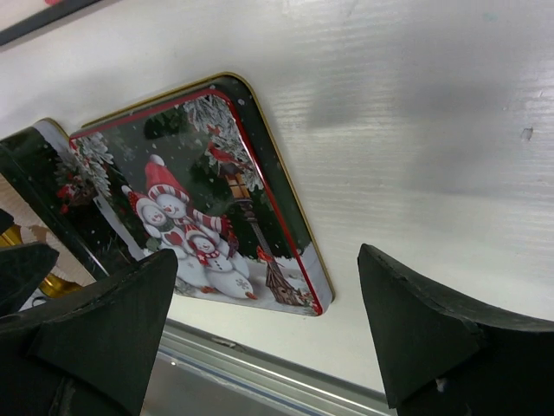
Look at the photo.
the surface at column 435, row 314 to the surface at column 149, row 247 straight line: 0.252 m
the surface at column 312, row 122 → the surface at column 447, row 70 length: 0.061 m
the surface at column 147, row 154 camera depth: 0.210 m
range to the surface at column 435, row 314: 0.077 m
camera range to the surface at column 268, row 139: 0.176 m
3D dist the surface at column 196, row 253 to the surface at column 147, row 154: 0.082 m
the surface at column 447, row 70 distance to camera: 0.122 m
